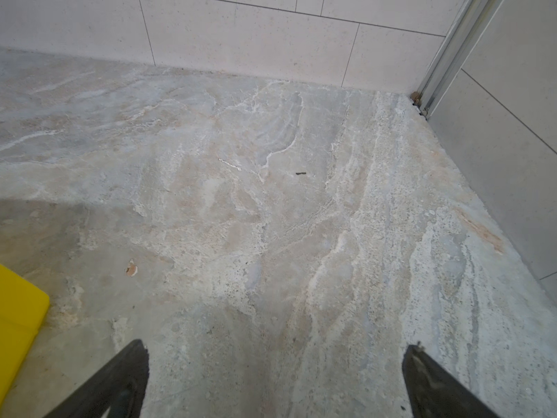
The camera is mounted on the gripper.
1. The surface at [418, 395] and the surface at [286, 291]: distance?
10.0 cm.
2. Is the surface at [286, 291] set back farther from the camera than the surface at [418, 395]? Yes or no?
Yes.
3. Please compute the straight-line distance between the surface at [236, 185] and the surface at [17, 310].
15.9 cm.
